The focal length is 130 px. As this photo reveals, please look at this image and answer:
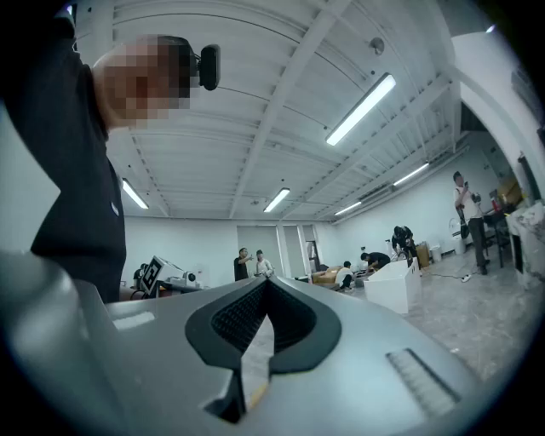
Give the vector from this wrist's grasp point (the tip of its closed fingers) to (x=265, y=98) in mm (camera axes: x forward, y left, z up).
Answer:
(1088, 58, 1391)

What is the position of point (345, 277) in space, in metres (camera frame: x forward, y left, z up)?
(3.103, -2.091, -1.792)

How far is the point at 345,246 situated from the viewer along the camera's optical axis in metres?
5.188

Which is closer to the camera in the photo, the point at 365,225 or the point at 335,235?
the point at 365,225

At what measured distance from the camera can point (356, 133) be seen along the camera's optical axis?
1.718 metres

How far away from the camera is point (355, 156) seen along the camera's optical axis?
2.118m

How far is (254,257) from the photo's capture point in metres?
4.004

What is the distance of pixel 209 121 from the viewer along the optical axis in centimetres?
133.7

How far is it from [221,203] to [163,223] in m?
1.889

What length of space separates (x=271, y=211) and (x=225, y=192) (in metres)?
1.983

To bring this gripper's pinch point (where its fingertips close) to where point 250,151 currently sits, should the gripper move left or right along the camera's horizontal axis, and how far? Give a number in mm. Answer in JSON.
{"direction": "left", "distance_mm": 295}

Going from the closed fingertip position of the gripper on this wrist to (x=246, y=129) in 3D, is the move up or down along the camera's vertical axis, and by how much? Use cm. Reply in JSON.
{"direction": "up", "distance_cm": 120.1}

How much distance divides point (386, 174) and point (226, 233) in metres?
5.019

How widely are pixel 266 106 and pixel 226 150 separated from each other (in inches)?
34.55

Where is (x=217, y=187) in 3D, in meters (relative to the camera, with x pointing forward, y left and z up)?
(2.674, 1.171, 0.567)

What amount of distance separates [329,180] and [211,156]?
8.079 feet

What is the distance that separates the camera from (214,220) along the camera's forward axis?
3.872 meters

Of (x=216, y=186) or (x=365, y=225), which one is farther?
(x=365, y=225)

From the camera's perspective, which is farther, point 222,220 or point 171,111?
point 222,220

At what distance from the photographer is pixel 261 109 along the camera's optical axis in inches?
52.17

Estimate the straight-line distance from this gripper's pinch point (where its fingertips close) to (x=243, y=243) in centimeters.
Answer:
415.9

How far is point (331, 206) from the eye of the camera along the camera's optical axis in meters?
4.499

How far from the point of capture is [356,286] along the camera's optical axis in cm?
303.3

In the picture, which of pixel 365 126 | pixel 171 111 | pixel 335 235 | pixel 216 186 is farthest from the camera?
pixel 335 235

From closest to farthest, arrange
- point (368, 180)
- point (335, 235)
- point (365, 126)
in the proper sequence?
point (365, 126)
point (368, 180)
point (335, 235)

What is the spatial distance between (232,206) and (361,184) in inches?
149.51

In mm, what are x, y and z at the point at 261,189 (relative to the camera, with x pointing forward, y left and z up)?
(3023, 237, 575)
